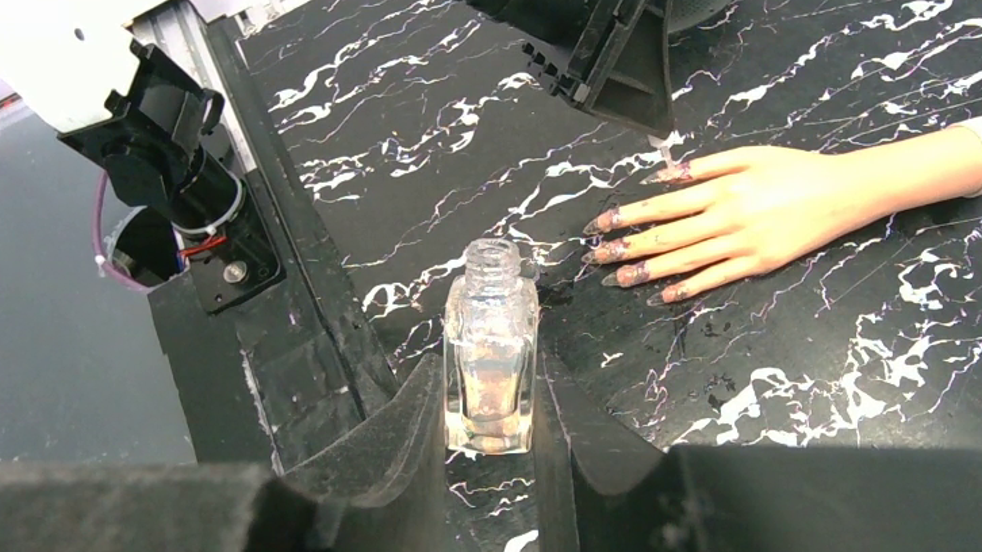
Input: The polish bottle — depth?
Output: About 5.0 inches.
Input: The polish bottle width?
Output: About 0.8 inches.
Input: how long is the polish bottle actually, not in the image
Output: About 1.9 inches.
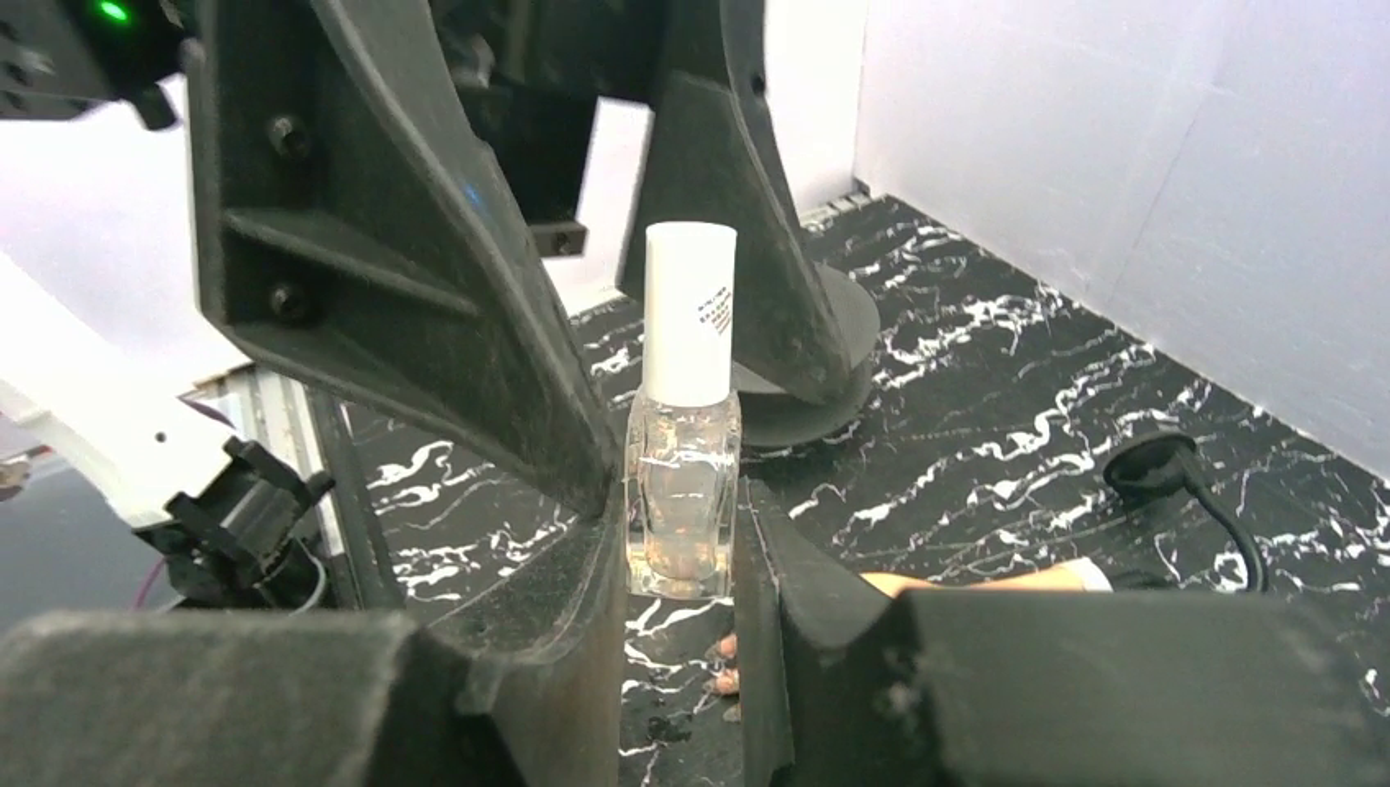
Input: The polish bottle — depth?
Output: About 4.9 inches.
